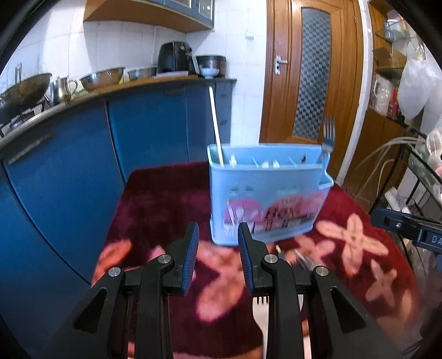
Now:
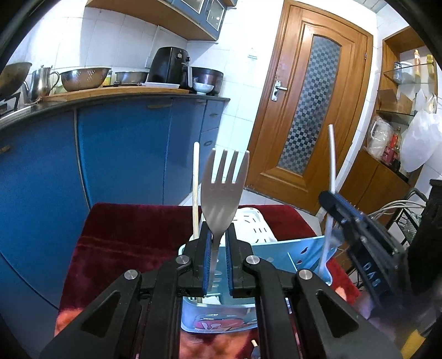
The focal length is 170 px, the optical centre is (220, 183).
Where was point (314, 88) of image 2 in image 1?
[312, 57]
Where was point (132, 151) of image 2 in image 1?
[156, 132]
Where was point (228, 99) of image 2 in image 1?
[235, 80]
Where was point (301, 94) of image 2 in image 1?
[301, 65]
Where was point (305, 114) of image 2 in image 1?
[310, 82]
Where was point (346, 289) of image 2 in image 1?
[361, 217]
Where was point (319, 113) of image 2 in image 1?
[322, 80]
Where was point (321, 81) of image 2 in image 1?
[318, 50]
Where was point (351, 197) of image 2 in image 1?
[366, 156]
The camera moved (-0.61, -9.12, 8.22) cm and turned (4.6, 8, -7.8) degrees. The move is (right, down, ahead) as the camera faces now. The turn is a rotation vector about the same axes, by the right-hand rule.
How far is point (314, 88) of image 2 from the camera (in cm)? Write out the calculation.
Match in image 1: (312, 57)
Lens distortion: too large to triangulate
Depth: about 107.4 cm
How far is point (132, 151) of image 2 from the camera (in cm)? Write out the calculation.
Match in image 1: (156, 132)
Lens distortion: too large to triangulate
Depth: about 58.4 cm
